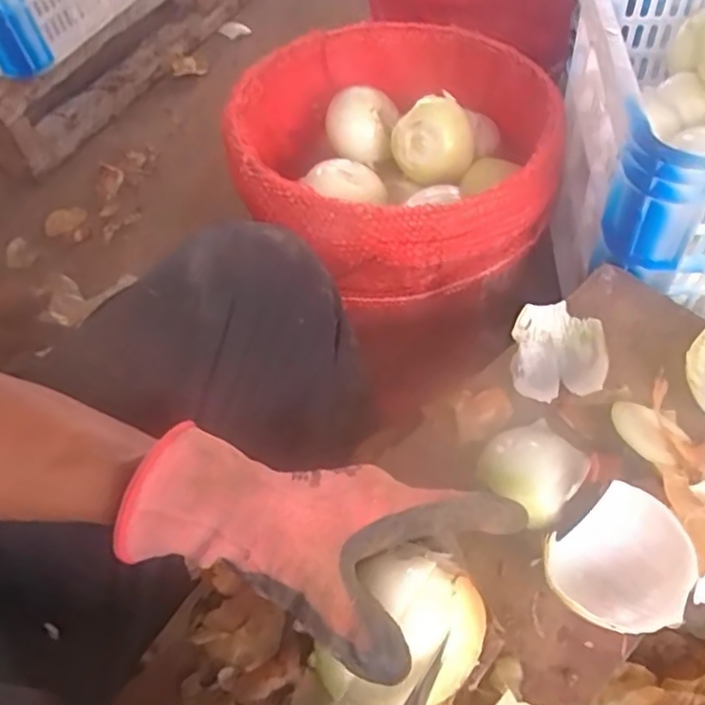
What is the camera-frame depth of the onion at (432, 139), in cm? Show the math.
Opposite edges: (432, 94), (432, 185)
Physical span across the line of sight ~ 9.1 cm
Span in pixels = 185 - 94 = 91 px
Focal length ~ 630 px
Distance from the camera = focal length * physical span / span in pixels = 630 * 9.1 / 91 = 63.0 cm
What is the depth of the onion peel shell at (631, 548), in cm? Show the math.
Opposite edges: (583, 516), (678, 626)
Physical span across the line of sight ~ 8.7 cm
Span in pixels = sqrt((678 - 583)**2 + (626 - 516)**2) = 145 px
Distance from the camera = focal length * physical span / span in pixels = 630 * 8.7 / 145 = 37.8 cm
